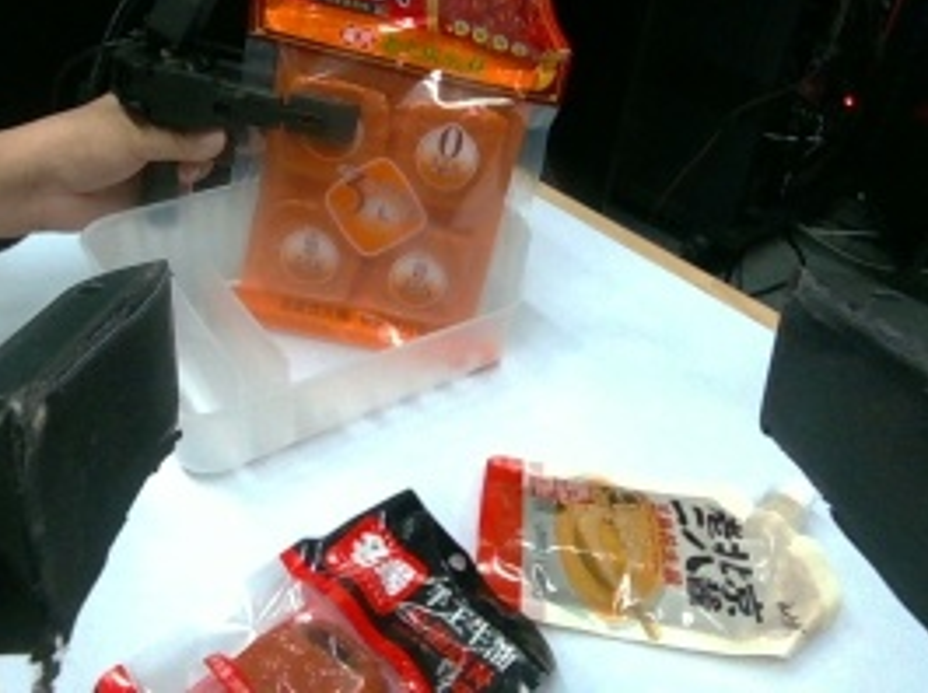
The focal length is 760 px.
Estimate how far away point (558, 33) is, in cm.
43.6
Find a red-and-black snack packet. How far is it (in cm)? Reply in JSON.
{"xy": [386, 565], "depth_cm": 33.9}
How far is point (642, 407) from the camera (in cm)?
45.6
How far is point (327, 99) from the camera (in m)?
0.432
